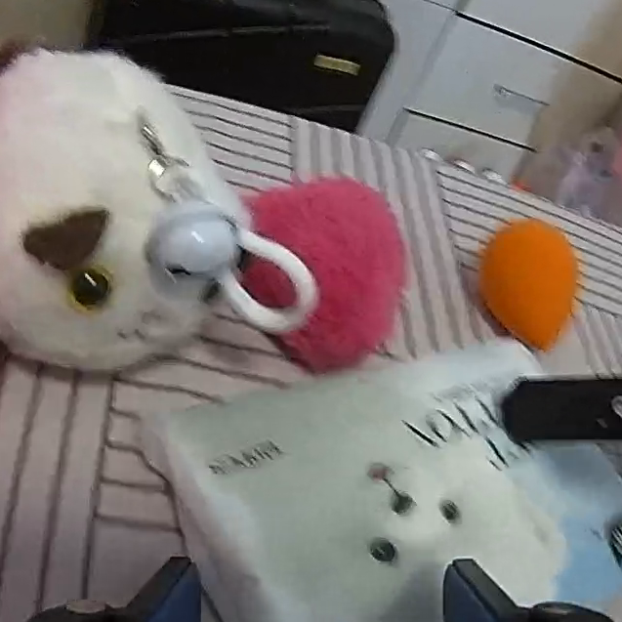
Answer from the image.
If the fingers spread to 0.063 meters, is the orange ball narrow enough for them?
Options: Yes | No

Yes

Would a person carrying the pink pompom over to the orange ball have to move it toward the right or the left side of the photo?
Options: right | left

right

